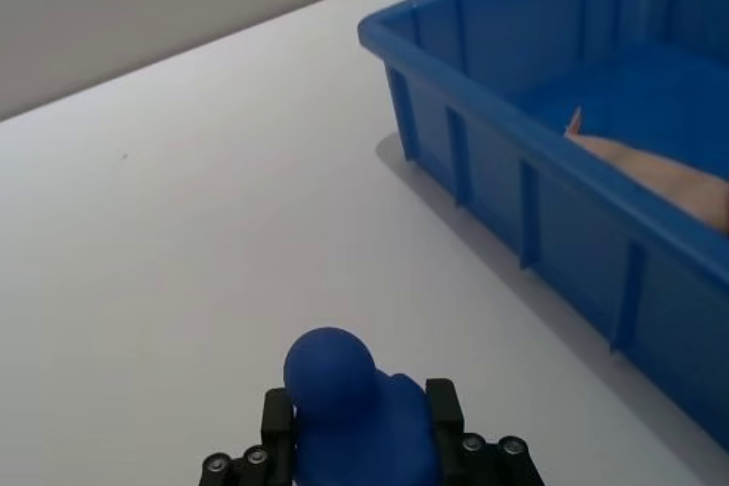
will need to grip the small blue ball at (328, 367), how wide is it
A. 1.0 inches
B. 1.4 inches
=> A
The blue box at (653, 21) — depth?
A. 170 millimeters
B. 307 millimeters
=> B
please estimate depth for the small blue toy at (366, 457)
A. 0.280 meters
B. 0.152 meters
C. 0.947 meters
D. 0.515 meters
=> B
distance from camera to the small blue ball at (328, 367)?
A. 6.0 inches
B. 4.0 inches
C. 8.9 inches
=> A
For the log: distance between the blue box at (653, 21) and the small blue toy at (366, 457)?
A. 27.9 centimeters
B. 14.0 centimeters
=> A
